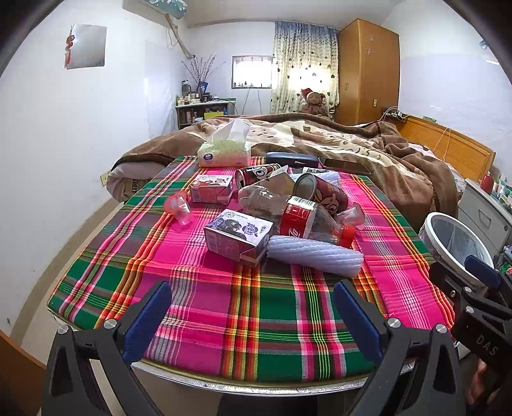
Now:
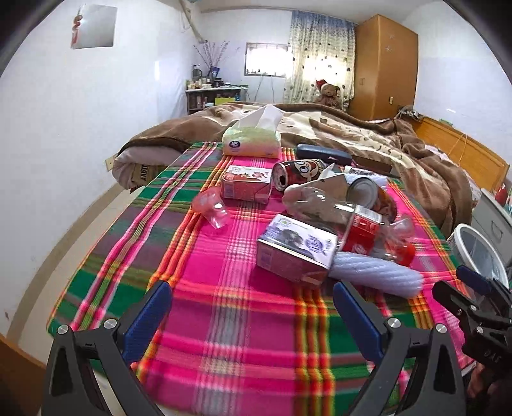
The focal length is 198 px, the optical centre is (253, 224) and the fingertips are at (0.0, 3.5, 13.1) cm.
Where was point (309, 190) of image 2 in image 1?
[253, 188]
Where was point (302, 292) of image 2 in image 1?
[243, 269]
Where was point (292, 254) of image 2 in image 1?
[230, 237]
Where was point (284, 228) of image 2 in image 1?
[227, 218]
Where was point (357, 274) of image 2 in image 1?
[289, 253]
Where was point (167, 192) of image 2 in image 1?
[149, 199]
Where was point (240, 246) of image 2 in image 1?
[199, 237]
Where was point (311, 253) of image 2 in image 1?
[244, 235]
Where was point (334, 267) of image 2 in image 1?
[268, 247]
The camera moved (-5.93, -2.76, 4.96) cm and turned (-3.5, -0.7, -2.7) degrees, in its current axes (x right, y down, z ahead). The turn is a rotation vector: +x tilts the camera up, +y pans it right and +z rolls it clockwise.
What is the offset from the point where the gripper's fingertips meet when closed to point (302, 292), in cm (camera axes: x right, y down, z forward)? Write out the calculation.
In image 1: (243, 269)
Lens distortion: too large to triangulate
Depth ~ 17.9 cm
Right of the camera ~ 4.7 cm
Down from the camera ~ 6.6 cm
Offset = (right, down, depth) - fingertips = (4.7, 6.6, 17.9) - (0.0, 3.5, 13.1) = (4.7, 3.1, 4.8) cm
Between the fingers? no
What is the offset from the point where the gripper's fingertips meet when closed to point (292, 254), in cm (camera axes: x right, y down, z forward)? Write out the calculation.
In image 1: (230, 237)
Lens distortion: small
Corrected for the turn = (230, 237) rotated by (3.5, 0.7, 2.7) degrees = (232, 224)
Disparity in x = 232 - 292 = -60 px
Pixels from centre = 232 - 253 = -21 px
Depth = (focal length * move right - pixels from centre * move ahead) / disparity = (198 * (-5.93) - (-21) * 4.96) / (-60) = (-1174.14 - (-104.16)) / (-60) = -1069.98 / (-60) = 17.8 cm
Right of the camera = (x - centre x) * depth / focal length = (292 - 253) * 17.8 / 198 = 3.5 cm
Down from the camera = (y - centre y) * depth / focal length = (254 - 224) * 17.8 / 198 = 2.7 cm
Offset = (right, down, depth) - fingertips = (3.5, 2.7, 17.8) - (0.0, 3.5, 13.1) = (3.5, -0.8, 4.7) cm
Between the fingers? no
